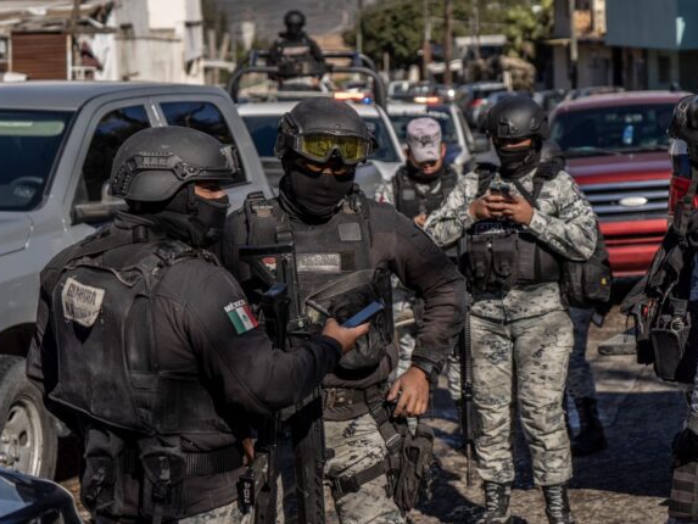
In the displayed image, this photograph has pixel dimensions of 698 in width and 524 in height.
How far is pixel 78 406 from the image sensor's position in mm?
3758

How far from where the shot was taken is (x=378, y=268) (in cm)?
460

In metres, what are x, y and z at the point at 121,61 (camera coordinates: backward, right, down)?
(-38.31, -6.04, -5.31)

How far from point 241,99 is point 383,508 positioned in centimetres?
1096

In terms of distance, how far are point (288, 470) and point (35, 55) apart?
74.5 feet

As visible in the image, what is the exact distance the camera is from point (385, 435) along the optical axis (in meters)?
4.61

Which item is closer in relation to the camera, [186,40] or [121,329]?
[121,329]

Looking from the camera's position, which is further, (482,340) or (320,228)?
(482,340)

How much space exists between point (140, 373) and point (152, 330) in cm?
12

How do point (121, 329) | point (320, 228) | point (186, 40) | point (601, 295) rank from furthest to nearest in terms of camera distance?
point (186, 40), point (601, 295), point (320, 228), point (121, 329)

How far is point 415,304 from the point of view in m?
7.67

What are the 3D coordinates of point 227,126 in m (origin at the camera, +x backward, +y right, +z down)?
(-8.23, -0.69, -0.77)

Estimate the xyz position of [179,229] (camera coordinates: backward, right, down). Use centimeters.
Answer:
(-370, -43, -8)

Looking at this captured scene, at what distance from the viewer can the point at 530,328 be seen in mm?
6170

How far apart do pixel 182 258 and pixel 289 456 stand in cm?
389

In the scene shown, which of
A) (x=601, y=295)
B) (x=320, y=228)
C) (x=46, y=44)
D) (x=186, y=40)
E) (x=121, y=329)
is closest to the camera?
(x=121, y=329)

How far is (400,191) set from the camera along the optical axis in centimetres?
833

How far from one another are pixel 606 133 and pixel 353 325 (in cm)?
978

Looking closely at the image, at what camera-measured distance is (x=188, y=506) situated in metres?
3.70

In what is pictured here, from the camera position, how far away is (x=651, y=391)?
8872 millimetres

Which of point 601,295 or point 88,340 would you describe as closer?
point 88,340

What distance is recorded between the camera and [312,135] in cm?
450

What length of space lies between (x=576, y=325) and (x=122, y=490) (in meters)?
4.09
